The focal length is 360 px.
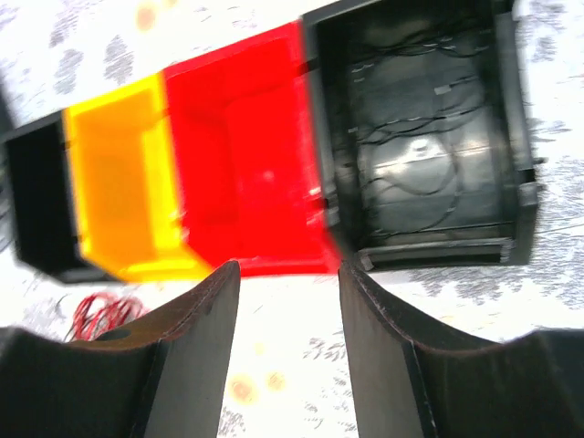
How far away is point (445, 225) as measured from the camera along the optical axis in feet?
0.90

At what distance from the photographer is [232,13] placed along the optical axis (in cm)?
34.3

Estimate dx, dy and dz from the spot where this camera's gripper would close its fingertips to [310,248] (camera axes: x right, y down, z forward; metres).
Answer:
(0.016, 0.001, 0.135)

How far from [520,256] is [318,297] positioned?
16.5cm

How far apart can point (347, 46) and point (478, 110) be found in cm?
10.6

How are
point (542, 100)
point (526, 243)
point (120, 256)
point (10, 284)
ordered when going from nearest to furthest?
point (526, 243)
point (542, 100)
point (120, 256)
point (10, 284)

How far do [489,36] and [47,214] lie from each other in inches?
18.33

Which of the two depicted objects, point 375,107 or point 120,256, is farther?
point 120,256

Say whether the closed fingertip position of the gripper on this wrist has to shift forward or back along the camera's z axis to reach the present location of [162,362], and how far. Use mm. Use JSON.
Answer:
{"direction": "back", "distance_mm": 87}

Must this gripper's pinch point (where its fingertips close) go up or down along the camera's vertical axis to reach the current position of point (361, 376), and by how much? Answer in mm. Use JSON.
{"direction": "down", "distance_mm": 24}

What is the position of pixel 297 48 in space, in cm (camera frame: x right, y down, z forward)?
(0.4, -11.4, 23.3)

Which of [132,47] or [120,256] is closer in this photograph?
[120,256]

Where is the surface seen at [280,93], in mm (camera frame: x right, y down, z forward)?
(-11, -117, 323)

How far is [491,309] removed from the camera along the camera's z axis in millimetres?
267

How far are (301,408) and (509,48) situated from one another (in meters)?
0.33

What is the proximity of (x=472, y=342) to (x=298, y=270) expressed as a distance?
0.725 ft

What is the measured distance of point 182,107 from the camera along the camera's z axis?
0.947 feet

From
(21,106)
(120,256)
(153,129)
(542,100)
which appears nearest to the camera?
(542,100)

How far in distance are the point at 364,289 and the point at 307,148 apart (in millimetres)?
146

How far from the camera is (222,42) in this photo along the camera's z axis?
34.9 centimetres

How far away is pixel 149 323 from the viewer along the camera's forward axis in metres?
0.08

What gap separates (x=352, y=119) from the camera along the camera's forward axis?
292mm

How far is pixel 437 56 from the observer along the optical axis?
266mm

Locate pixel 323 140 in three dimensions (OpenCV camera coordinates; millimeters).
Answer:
(20, -53, 230)

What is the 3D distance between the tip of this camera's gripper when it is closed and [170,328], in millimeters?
76

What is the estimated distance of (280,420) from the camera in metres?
0.35

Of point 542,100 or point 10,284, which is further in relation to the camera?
point 10,284
